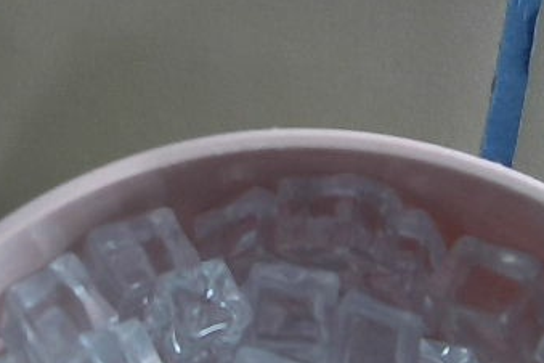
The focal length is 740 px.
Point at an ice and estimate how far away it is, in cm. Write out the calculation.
Location: (294, 297)
Endpoints: (278, 351), (296, 265)
Apparent span = sqrt((296 - 278)**2 + (351 - 265)**2) = 88 px
Actual span ~ 2.1 cm
Depth = focal length * actual span / apparent span = 740 * 2.1 / 88 = 17.7 cm
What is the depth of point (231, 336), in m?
0.18
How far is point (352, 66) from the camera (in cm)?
23.4
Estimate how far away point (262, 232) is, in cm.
19.0
